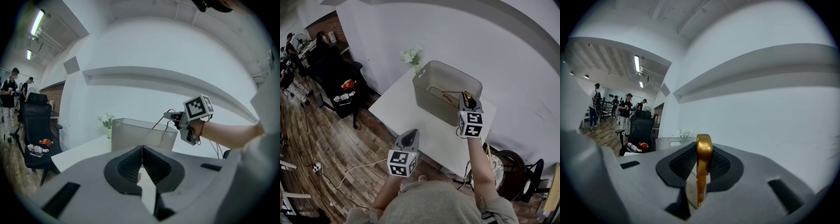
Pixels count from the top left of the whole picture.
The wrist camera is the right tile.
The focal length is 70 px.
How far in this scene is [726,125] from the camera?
437 mm

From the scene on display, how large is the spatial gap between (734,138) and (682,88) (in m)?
0.802

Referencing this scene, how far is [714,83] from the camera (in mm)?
606

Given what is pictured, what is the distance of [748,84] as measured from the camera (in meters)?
0.367

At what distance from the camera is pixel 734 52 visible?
299mm

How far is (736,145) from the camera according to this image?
0.348 meters

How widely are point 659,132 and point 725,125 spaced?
45.52 inches

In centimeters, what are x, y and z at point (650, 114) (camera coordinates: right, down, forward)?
(-109.8, 10.3, 123.7)

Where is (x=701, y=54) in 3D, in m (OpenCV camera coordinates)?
(0.008, -0.613, 0.609)

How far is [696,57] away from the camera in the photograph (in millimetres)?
691

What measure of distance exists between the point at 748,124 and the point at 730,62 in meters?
0.392

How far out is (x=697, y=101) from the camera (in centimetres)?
74.9

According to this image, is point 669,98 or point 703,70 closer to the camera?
point 703,70

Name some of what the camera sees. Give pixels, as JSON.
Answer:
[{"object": "clothes hanger", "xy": [704, 158]}]

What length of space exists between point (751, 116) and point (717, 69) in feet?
1.269

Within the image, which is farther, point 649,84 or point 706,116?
point 649,84

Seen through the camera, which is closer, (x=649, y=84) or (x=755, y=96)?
(x=755, y=96)

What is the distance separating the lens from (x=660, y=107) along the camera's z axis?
3120 mm
